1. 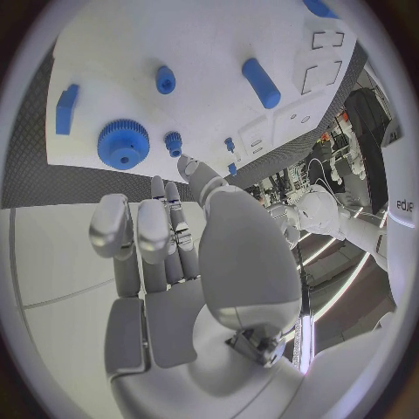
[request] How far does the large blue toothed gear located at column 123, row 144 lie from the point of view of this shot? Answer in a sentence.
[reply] The range from the camera to the large blue toothed gear located at column 123, row 144 is 10.0 cm.
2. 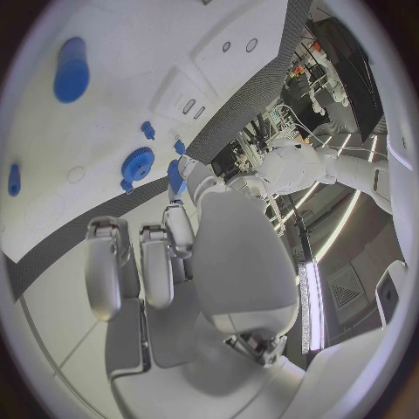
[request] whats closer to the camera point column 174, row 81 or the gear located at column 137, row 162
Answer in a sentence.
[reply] Depth-wise, of point column 174, row 81 and the gear located at column 137, row 162, the nearer is point column 174, row 81.
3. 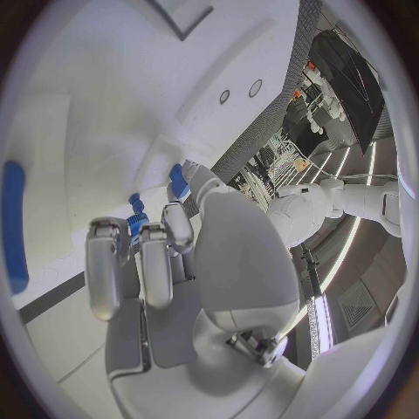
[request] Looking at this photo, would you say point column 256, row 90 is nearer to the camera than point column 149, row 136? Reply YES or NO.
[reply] NO
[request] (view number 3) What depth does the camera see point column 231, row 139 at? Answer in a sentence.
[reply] Measured from the camera, point column 231, row 139 is 20.4 cm away.
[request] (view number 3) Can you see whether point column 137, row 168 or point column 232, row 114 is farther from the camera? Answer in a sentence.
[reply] Ranking point column 137, row 168 and point column 232, row 114 by depth, the farther comes out as point column 232, row 114.
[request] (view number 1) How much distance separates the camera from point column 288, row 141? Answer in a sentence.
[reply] Measured from the camera, point column 288, row 141 is 26.3 cm away.
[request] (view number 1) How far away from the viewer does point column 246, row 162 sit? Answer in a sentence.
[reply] From the lens, point column 246, row 162 is about 33.0 cm away.
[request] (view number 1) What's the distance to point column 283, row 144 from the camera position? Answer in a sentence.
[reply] The camera sees point column 283, row 144 at a depth of 27.9 cm.
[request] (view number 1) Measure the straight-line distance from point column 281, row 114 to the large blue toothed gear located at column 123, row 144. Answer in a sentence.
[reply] The Euclidean distance from point column 281, row 114 to the large blue toothed gear located at column 123, row 144 measures 24.1 cm.
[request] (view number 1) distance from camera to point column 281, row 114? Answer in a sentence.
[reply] The scene depth at point column 281, row 114 is 15.6 cm.
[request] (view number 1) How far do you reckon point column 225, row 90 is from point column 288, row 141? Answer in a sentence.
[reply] The 3D distance between point column 225, row 90 and point column 288, row 141 comes to 27.1 cm.
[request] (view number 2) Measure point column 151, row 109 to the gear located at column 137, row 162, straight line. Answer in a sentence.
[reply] distance from point column 151, row 109 to the gear located at column 137, row 162 is roughly 7.8 cm
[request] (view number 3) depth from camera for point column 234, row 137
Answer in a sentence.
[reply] Along the camera's viewing axis, point column 234, row 137 is 20.1 cm out.
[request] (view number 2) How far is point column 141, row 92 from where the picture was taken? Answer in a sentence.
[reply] Point column 141, row 92 sits 9.1 cm from the camera.
